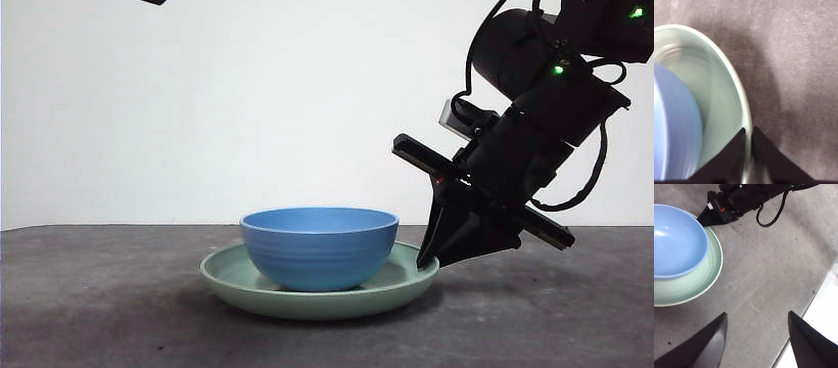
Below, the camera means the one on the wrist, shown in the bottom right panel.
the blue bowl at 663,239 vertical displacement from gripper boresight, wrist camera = 0.019 m up
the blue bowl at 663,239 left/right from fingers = 0.166 m left
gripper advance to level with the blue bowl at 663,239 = 0.208 m
